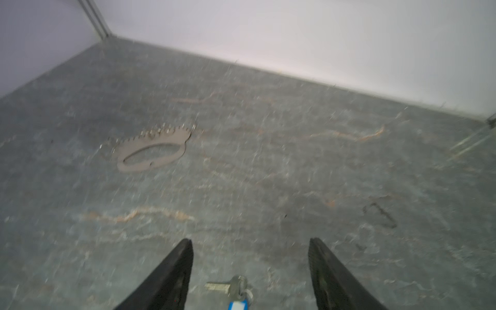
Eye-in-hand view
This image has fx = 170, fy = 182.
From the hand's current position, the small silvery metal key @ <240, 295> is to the left.
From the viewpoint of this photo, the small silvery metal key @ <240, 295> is 22 centimeters away.
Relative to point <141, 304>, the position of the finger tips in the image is higher.
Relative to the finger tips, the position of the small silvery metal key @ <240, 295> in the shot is lower.
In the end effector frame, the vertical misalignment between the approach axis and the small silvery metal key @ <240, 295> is 16 centimeters down.
